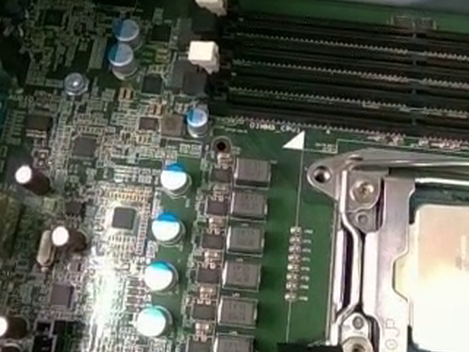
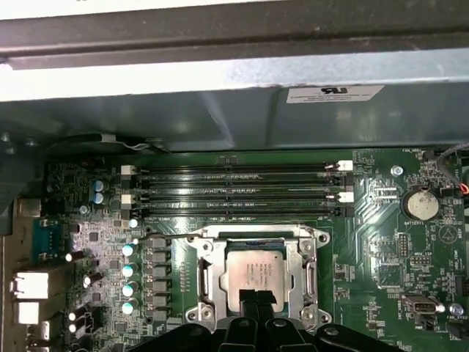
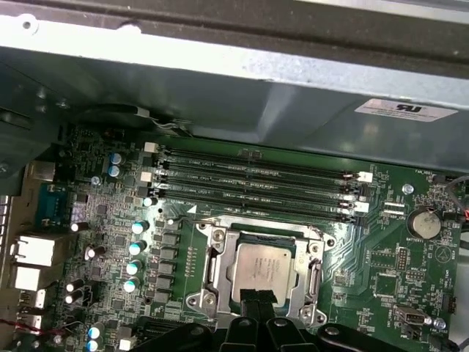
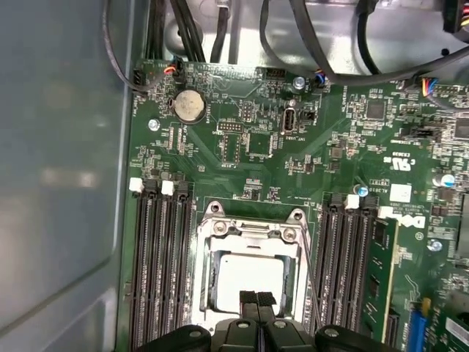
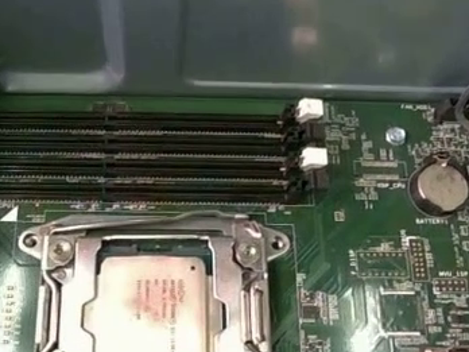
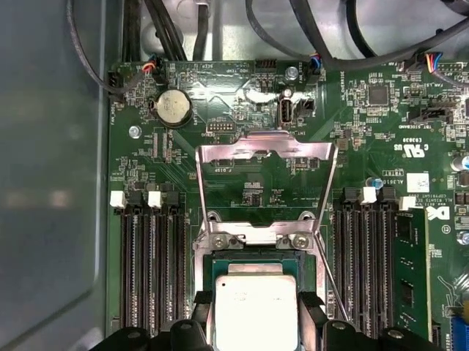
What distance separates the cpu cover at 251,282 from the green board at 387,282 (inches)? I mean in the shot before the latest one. Around 2.1 inches.
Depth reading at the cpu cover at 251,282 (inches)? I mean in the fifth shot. The camera is 7.7 inches from the cpu cover at 251,282.
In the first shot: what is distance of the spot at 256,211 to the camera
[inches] 6.7 inches or so.
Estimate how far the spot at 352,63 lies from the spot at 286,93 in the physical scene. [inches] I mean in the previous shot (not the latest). Around 1.1 inches, point to point.
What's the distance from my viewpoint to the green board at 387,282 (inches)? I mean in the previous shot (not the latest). 8.2 inches from the camera.
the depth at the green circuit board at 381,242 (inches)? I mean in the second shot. That's 7.9 inches.
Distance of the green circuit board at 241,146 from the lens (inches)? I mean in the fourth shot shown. It's roughly 7.7 inches from the lens.
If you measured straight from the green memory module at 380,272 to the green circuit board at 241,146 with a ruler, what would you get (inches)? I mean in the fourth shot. Estimated: 4.6 inches.
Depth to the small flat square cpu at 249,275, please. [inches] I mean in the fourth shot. 7.5 inches or so.
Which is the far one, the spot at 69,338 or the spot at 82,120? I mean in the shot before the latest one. It's the spot at 82,120.
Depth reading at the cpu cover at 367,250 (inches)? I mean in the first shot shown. Looks like 6.6 inches.
